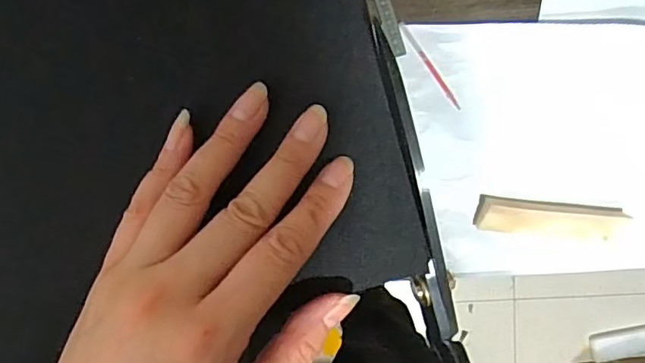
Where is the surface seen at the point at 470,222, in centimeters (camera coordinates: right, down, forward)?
(15.3, 4.2, 56.4)

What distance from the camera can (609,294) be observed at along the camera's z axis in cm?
131.4

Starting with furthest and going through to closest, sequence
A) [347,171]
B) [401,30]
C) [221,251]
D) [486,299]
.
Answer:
[486,299] > [401,30] > [347,171] > [221,251]

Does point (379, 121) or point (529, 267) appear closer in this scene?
point (379, 121)

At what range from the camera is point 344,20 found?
8.88 inches

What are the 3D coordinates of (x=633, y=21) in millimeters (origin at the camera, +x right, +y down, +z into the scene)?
(309, -159, 543)

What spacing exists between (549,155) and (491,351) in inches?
34.33

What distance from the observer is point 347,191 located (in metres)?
0.219

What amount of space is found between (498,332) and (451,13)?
3.199 ft

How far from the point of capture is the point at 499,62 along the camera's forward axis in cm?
55.4

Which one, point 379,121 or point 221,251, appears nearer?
point 221,251

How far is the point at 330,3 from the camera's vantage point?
0.736 feet

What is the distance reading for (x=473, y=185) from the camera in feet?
1.862

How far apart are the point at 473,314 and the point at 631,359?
393 mm

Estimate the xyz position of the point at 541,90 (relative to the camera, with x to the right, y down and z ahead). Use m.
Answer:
(0.226, -0.093, 0.563)

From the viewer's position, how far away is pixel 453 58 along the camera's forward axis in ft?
1.803

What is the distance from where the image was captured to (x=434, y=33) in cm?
54.8

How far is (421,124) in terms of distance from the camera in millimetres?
552

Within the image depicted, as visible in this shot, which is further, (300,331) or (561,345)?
(561,345)

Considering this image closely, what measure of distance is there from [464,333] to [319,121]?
1208 mm

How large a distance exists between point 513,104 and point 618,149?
126 mm

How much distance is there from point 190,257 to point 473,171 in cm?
42.2

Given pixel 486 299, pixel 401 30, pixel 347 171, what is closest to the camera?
pixel 347 171
